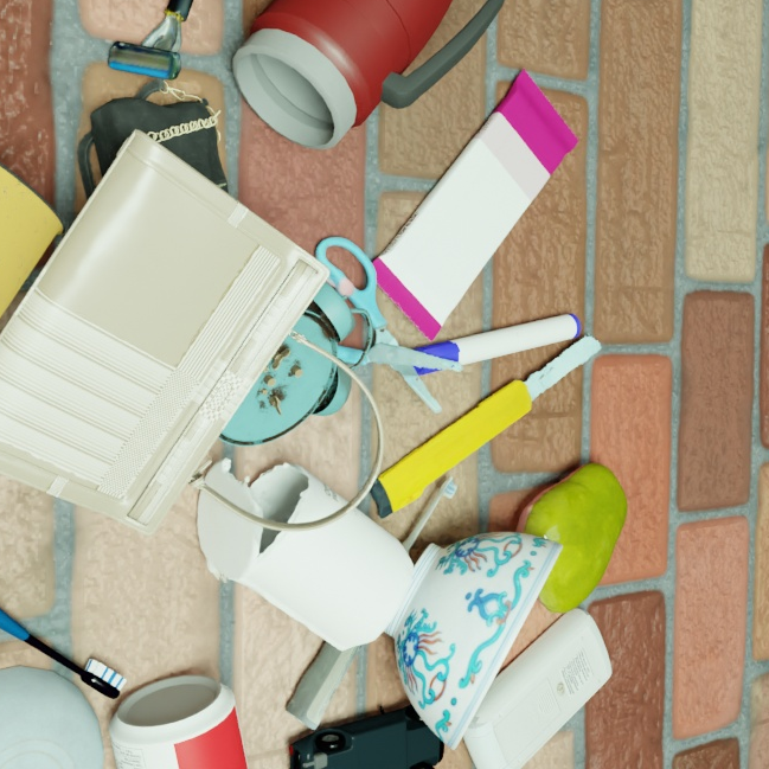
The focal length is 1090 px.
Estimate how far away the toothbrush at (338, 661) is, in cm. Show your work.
Opposite edges: (446, 476), (301, 721)
Real span across the view ~ 18.5 cm
Apparent span = sqrt((446 - 301)**2 + (721 - 476)**2) = 285 px
Distance = focal length * real span / apparent span = 1090 * 18.5 / 285 = 70.8 cm
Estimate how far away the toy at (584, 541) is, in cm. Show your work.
Opposite edges: (573, 471), (572, 609)
Real span across the view ~ 10.0 cm
Apparent span = sqrt((573 - 572)**2 + (609 - 471)**2) = 138 px
Distance = focal length * real span / apparent span = 1090 * 10.0 / 138 = 79.0 cm
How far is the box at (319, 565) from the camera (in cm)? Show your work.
Opposite edges: (204, 477), (405, 599)
Real span across the view ~ 13.8 cm
Apparent span = sqrt((405 - 204)**2 + (599 - 477)**2) = 235 px
Distance = focal length * real span / apparent span = 1090 * 13.8 / 235 = 64.0 cm
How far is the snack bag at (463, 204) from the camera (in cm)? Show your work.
Opposite edges: (549, 101), (398, 308)
Real span across the view ~ 17.5 cm
Apparent span = sqrt((549 - 398)**2 + (308 - 101)**2) = 256 px
Distance = focal length * real span / apparent span = 1090 * 17.5 / 256 = 74.5 cm
